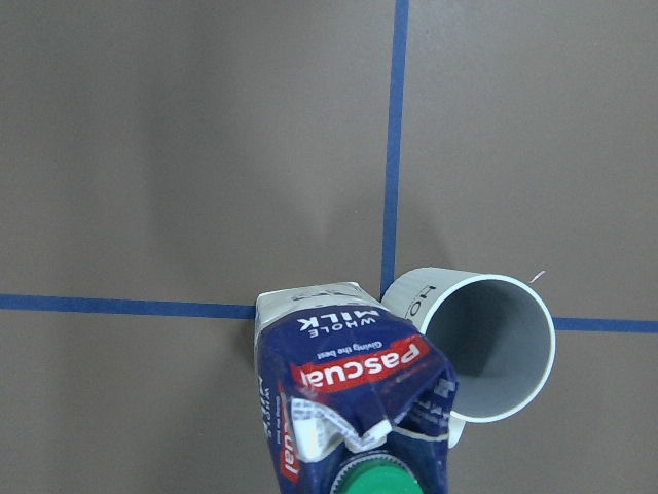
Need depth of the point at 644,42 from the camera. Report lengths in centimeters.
Roughly 38.1cm from the viewpoint.
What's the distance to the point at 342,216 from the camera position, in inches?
The point at 342,216 sits about 13.7in away.
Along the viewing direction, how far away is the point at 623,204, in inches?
It's 15.1in away.
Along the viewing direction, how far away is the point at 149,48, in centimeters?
Looks like 32.1cm.
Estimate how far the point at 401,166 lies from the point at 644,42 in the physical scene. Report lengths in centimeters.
My estimate is 22.7cm.
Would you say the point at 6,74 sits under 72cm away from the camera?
Yes.
